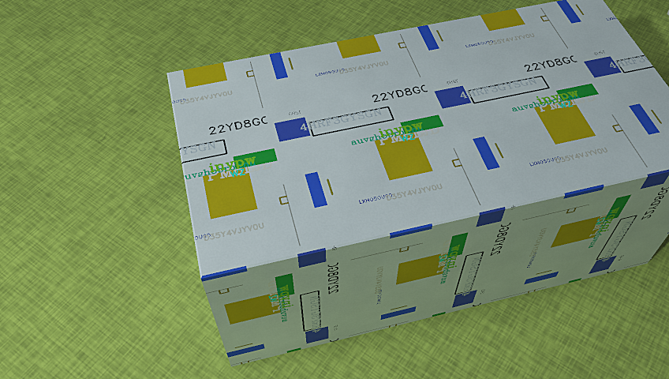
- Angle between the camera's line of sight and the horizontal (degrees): 54
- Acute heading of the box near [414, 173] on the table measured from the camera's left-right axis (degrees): 15
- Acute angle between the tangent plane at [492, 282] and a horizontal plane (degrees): 90
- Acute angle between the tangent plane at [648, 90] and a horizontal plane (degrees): 0
